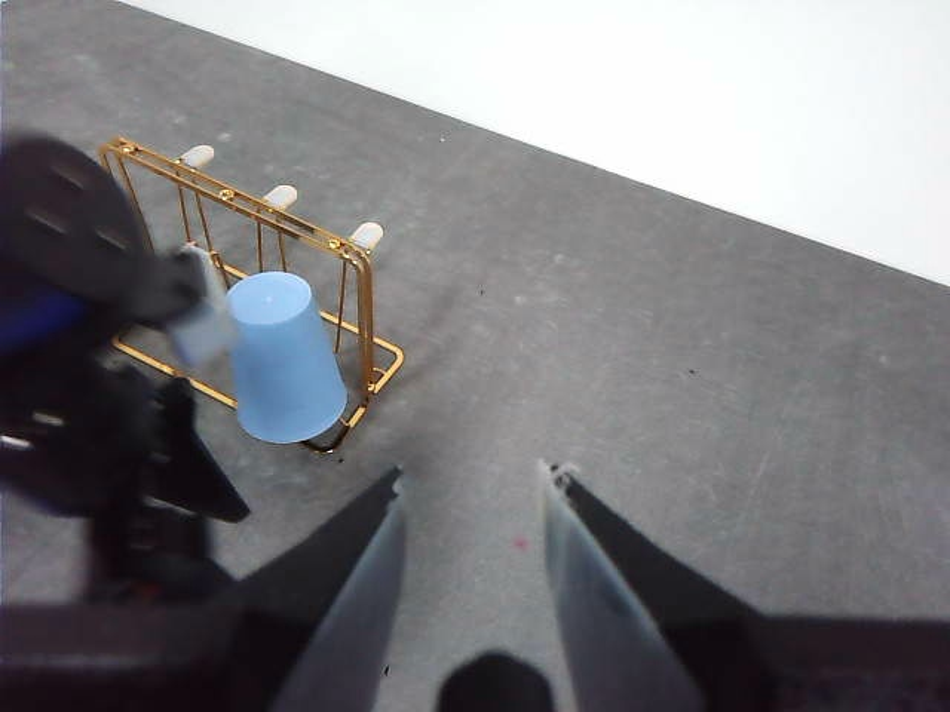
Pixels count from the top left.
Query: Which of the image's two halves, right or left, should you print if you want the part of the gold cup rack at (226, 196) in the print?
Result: left
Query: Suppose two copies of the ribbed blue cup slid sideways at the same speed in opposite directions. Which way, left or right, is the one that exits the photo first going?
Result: left
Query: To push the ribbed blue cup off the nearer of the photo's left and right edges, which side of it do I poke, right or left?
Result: right
